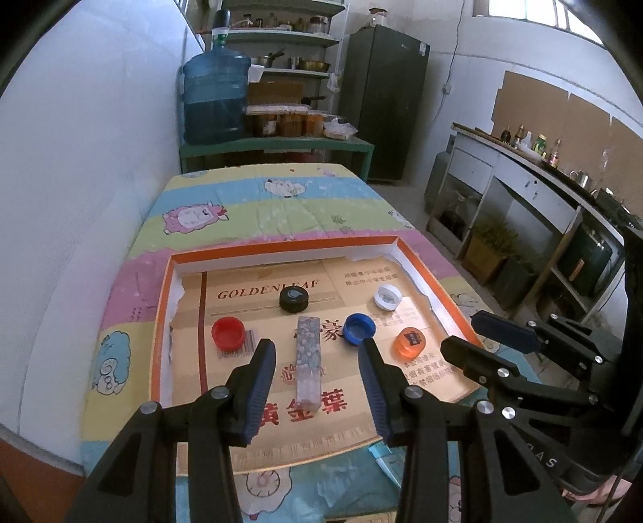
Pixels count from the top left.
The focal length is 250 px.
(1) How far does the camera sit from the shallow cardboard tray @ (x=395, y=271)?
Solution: 314 mm.
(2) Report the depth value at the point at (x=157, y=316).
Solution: 184 mm.
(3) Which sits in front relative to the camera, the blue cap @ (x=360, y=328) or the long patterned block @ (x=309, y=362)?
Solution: The long patterned block.
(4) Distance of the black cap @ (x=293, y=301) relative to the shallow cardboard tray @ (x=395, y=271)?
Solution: 150 mm.
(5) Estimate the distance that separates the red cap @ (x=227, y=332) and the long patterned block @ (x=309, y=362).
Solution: 78 mm.
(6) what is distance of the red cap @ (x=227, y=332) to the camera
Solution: 205 mm.
